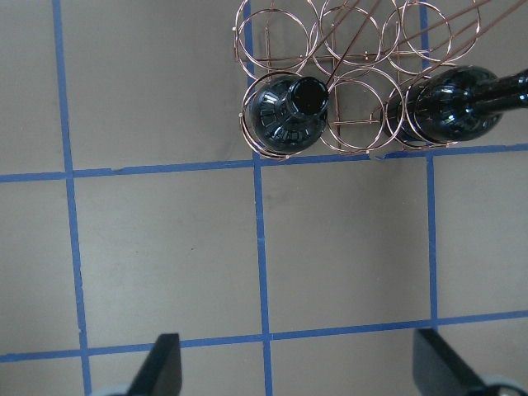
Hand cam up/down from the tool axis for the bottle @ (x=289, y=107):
up
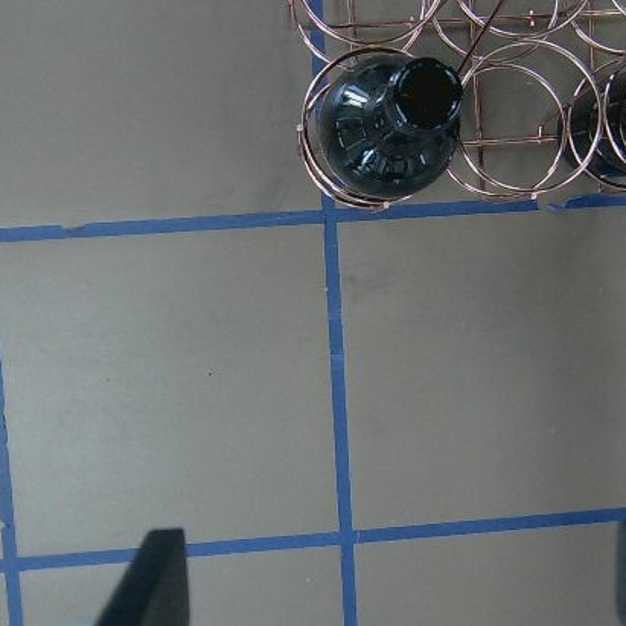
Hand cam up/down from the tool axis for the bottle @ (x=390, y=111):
up
